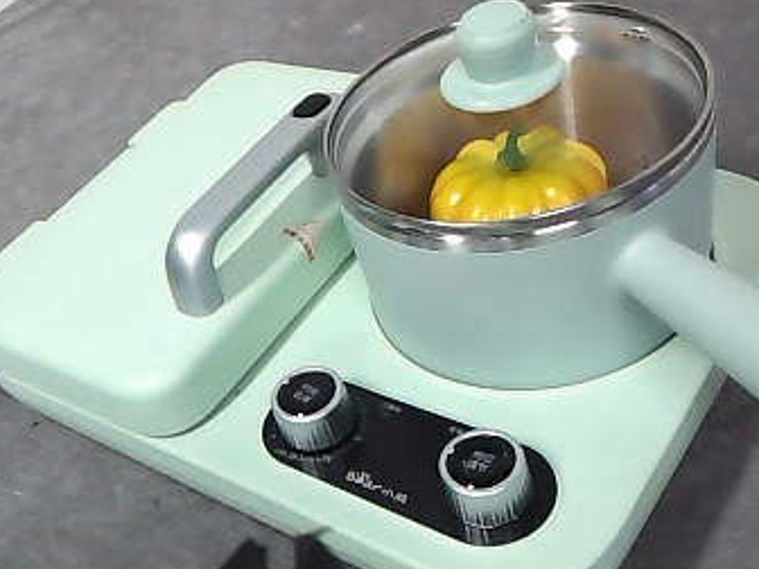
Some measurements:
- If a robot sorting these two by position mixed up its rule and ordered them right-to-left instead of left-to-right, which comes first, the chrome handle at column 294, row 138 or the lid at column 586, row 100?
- the lid
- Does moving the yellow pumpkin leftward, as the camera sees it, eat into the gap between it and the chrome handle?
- yes
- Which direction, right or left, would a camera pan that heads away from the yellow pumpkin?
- left
